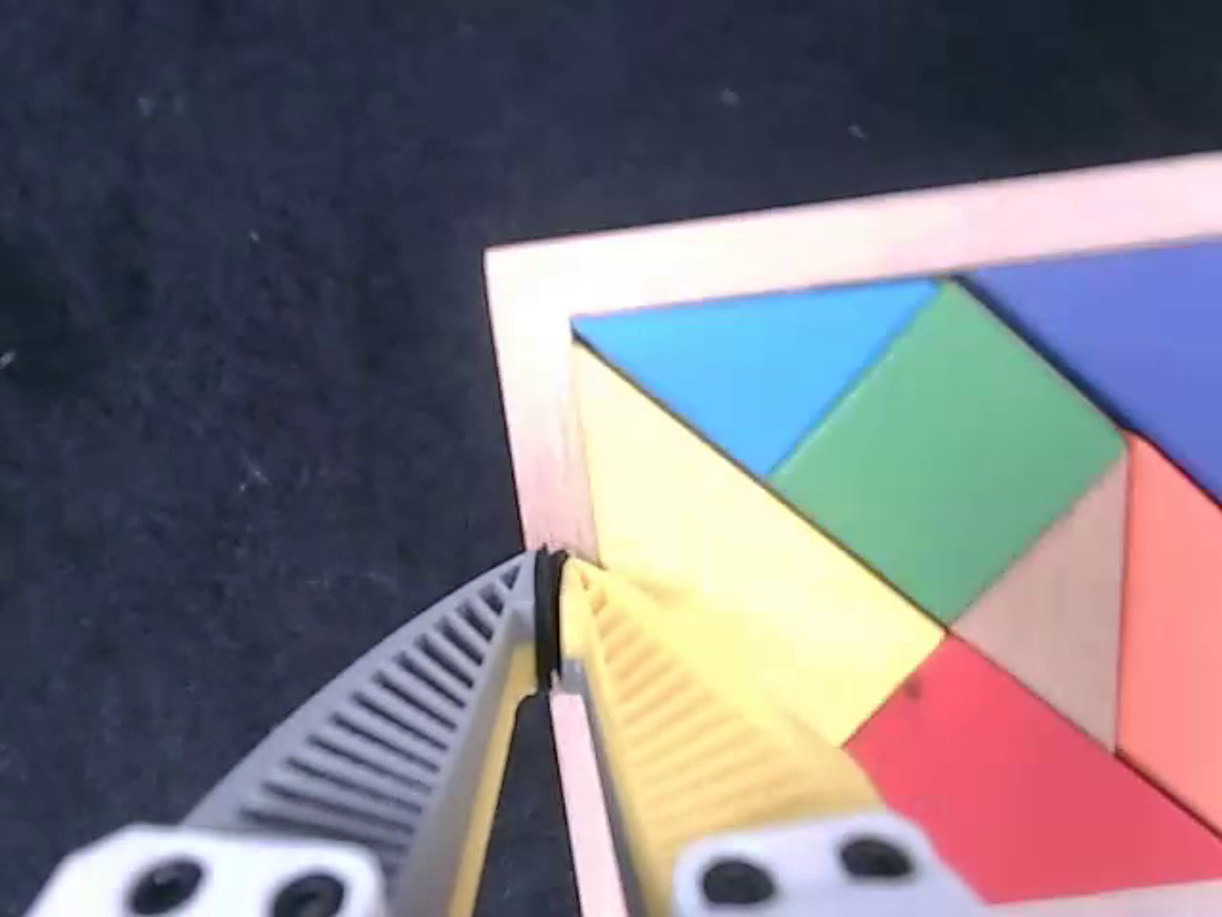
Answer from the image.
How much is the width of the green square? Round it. 3cm
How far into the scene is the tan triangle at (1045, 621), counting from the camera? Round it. 12cm
